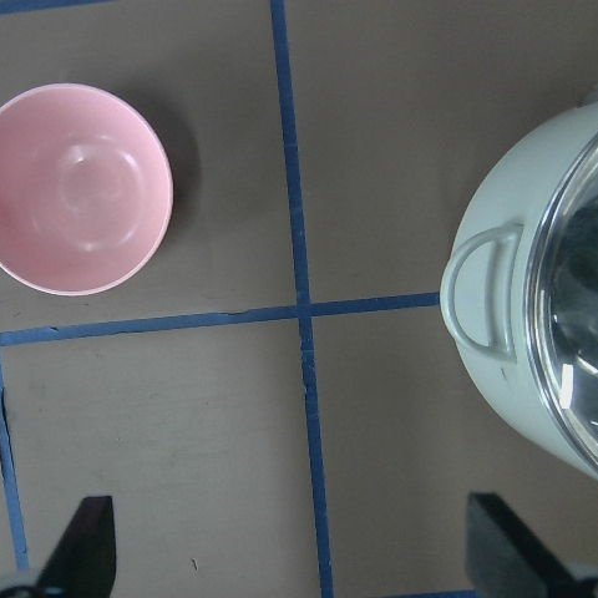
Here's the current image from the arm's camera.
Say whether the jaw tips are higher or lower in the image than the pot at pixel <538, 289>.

Lower

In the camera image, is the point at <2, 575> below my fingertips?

Yes

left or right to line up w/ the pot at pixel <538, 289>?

Right

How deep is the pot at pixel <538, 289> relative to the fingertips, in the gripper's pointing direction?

5.2 in

